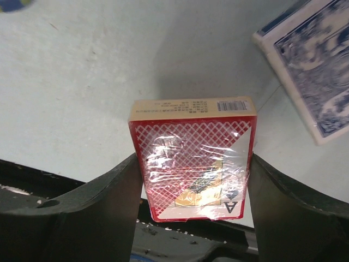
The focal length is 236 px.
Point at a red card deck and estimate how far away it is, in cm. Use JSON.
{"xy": [191, 136], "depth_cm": 12.3}
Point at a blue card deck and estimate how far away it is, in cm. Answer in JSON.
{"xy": [346, 65], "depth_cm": 12.9}
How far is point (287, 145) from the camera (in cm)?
18.5
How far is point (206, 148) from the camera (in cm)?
12.8
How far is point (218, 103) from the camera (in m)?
0.126
